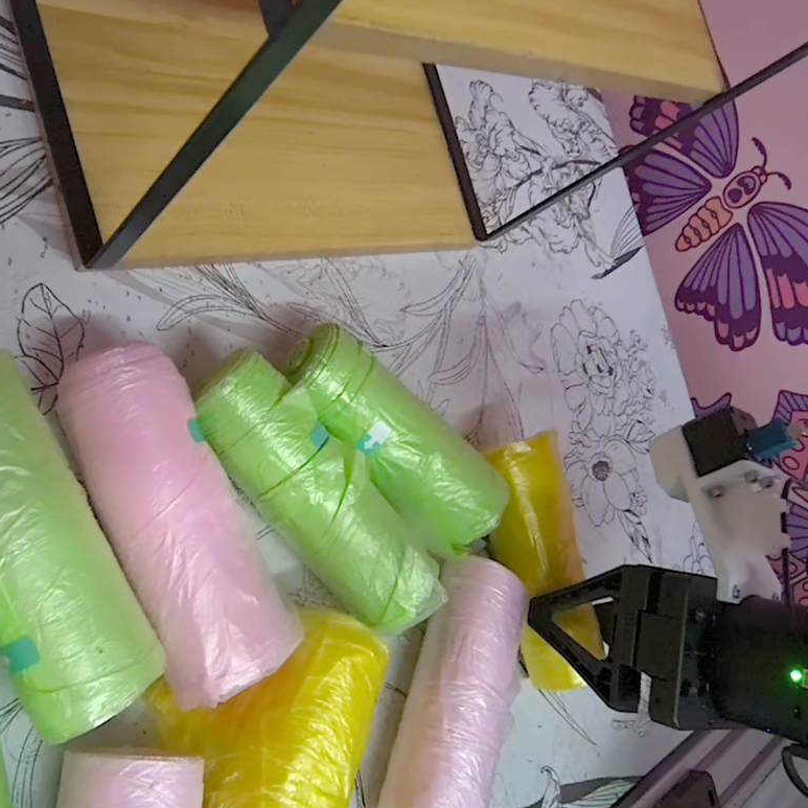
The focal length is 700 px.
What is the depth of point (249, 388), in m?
0.305
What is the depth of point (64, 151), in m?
0.319
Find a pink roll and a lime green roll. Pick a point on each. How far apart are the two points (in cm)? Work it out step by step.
Pink roll: pixel (161, 494), depth ≈ 27.6 cm
Lime green roll: pixel (440, 486), depth ≈ 36.5 cm
Difference across the image ≈ 12.4 cm
Depth difference = 36.5 - 27.6 = 8.9 cm
Distance = √(difference across the image² + depth difference²) = √(12.4² + 8.9²) = 15.3 cm
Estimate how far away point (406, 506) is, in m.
0.369
